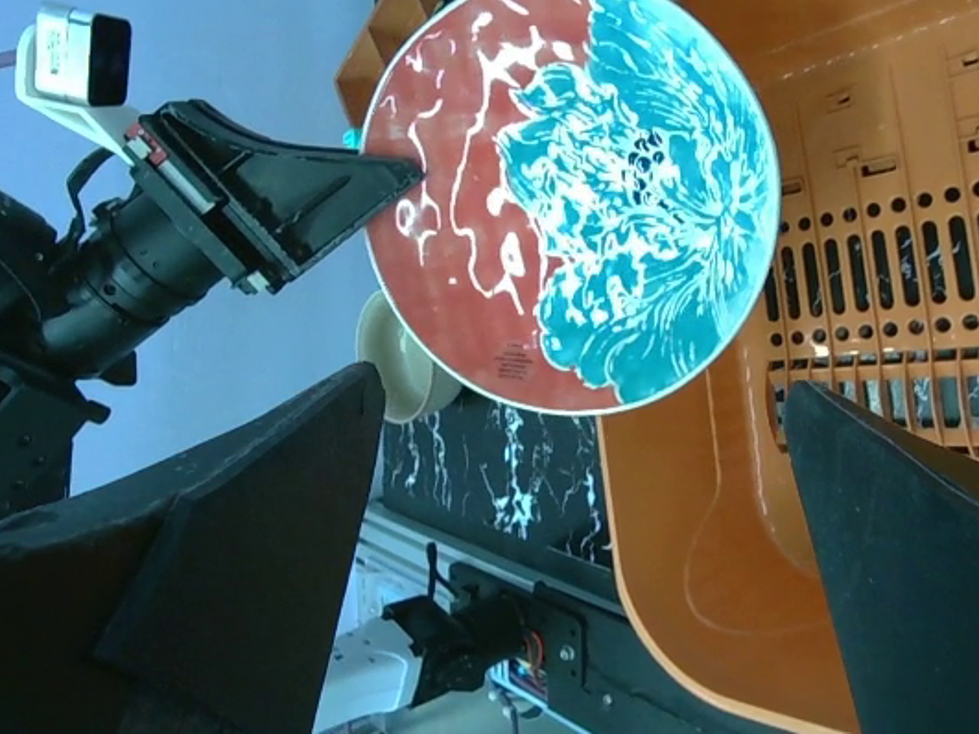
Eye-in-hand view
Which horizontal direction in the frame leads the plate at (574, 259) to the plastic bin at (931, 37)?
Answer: right
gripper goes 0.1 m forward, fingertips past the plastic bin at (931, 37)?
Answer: nope
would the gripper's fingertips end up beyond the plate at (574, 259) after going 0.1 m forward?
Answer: nope
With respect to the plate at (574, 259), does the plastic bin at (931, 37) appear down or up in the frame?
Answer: up
